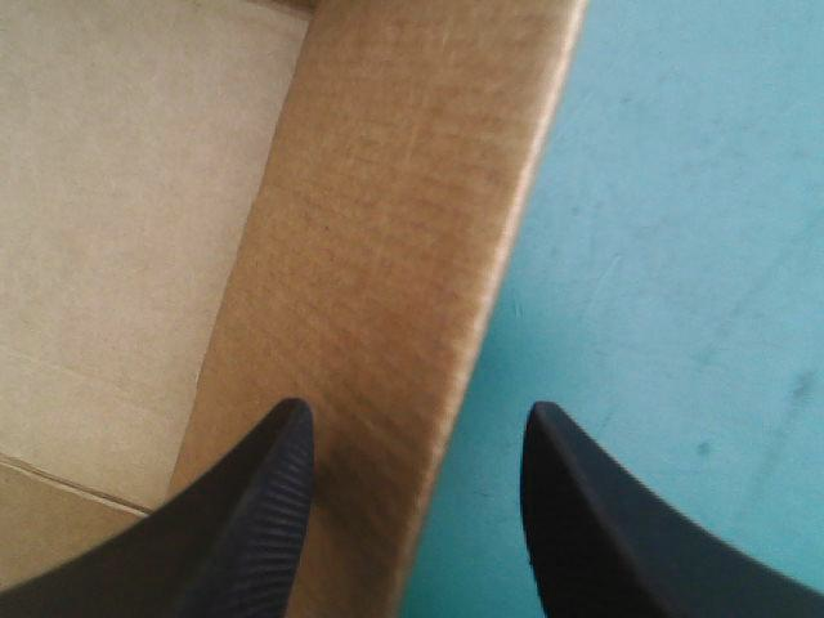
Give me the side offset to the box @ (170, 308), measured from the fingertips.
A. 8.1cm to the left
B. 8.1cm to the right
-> A. 8.1cm to the left
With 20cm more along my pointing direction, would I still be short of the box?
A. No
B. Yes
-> A. No
